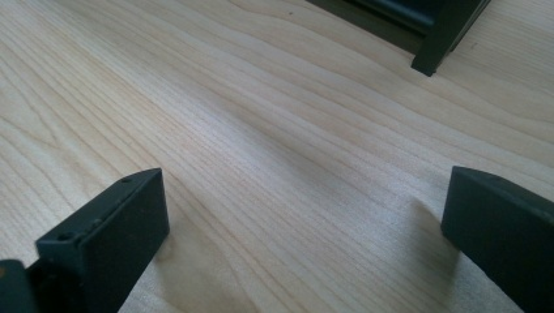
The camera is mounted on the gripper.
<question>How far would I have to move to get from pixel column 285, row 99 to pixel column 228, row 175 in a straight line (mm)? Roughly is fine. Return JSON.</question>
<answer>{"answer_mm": 41}</answer>
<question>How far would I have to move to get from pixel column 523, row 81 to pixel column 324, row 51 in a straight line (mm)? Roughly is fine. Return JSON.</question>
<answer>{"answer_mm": 88}</answer>
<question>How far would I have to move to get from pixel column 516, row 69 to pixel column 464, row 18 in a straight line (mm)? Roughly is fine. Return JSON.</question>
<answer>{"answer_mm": 49}</answer>
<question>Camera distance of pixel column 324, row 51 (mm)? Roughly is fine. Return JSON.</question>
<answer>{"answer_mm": 133}</answer>
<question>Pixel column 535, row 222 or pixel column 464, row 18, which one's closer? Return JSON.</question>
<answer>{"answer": "pixel column 535, row 222"}</answer>
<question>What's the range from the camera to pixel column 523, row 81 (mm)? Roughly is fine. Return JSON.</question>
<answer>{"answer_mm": 124}</answer>
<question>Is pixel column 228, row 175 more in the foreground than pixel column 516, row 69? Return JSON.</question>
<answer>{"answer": true}</answer>
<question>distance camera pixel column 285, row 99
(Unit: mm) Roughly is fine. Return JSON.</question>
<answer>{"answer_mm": 120}</answer>
